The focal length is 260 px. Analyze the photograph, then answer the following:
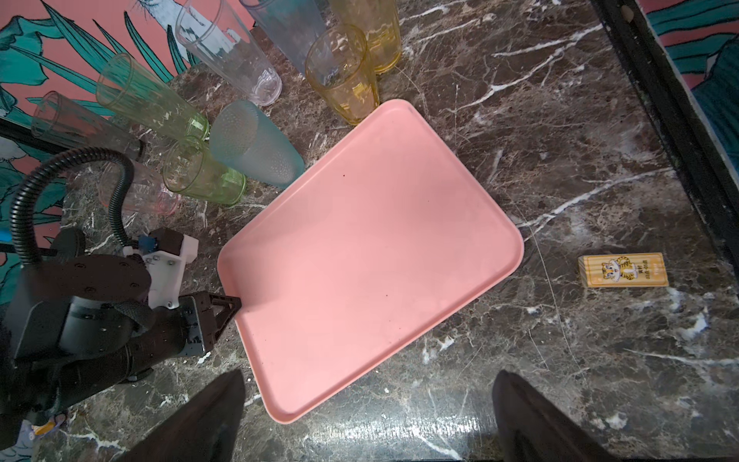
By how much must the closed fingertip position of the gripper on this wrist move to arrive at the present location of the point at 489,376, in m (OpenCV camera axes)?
(0.133, 0.088, 0.185)

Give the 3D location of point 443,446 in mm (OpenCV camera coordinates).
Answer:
(84, 211, 282)

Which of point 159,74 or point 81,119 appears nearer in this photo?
point 81,119

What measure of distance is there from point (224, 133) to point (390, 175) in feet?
0.727

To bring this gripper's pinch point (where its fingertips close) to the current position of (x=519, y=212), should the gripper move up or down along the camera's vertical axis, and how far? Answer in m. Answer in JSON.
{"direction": "up", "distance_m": 0.079}

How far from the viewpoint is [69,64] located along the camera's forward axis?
1.776ft

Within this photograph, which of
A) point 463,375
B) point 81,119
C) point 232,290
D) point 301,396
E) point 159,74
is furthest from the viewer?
point 159,74

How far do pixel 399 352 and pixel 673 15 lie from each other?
1.600 ft

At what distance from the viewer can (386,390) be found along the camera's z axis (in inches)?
12.27

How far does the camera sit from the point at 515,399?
7.6 centimetres

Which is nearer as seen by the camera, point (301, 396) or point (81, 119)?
point (301, 396)

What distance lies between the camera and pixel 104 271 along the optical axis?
0.705 feet

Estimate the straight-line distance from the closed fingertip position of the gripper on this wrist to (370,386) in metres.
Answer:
0.254

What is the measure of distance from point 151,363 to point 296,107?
0.392 m

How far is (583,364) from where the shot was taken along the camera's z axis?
0.254m

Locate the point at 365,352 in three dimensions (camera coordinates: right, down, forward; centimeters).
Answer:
(-0.1, 13.4, 33.0)

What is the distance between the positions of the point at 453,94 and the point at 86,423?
832 millimetres

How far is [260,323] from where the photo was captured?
0.390 m

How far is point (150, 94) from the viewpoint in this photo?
421mm

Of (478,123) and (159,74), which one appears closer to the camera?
(478,123)

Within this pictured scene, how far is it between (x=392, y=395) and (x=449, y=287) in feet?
0.455

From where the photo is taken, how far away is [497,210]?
0.300 m

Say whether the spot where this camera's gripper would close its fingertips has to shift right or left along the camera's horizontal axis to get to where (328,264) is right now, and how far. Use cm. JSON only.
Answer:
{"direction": "left", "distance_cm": 5.3}

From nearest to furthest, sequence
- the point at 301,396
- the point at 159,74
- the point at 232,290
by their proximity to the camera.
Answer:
the point at 301,396 → the point at 232,290 → the point at 159,74

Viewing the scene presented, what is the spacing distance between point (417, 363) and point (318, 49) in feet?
1.254

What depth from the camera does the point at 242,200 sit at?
0.450 m

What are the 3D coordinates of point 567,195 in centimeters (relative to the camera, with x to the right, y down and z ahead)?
(22.1, -4.5, 28.4)
